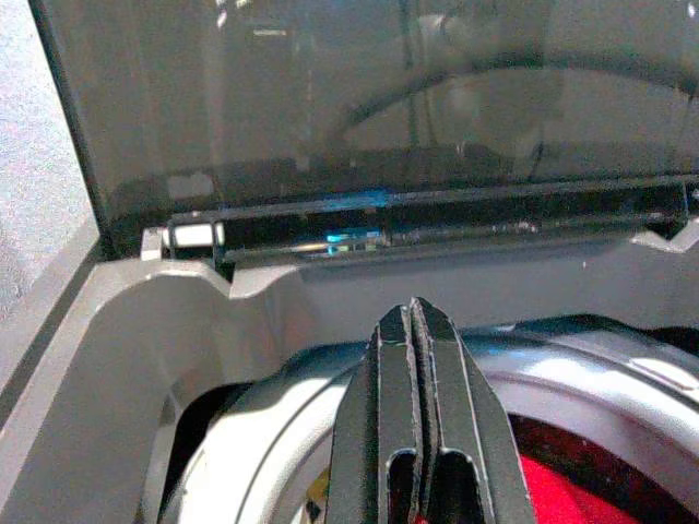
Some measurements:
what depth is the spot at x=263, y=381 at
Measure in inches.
12.7 inches.
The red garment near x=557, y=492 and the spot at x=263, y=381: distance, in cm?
26.5 centimeters.
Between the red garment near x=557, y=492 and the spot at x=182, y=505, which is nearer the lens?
The spot at x=182, y=505.
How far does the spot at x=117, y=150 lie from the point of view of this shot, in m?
0.230 meters.
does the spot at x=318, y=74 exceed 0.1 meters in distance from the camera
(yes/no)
Yes.
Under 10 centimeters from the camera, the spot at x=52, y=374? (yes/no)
No.
